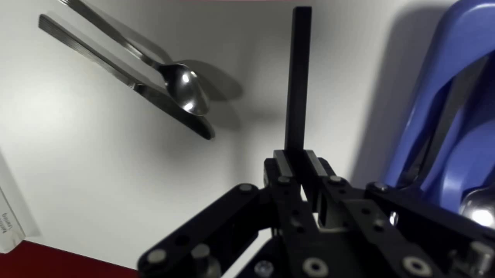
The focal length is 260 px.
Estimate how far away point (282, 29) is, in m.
0.228
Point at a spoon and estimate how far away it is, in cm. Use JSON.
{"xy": [185, 88], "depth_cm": 25.7}
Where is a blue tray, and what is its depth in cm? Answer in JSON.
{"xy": [451, 52], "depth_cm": 17.2}
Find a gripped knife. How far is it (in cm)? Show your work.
Location: (298, 79)
Endpoints: (288, 78), (307, 79)
Size in the image = sqrt((307 - 288)^2 + (79 - 78)^2) = 19 px
Real size: about 1.1 cm
Distance = focal length * real size / size in the image = 260 * 1.1 / 19 = 15.1 cm
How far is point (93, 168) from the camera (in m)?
0.368
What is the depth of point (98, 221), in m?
0.430
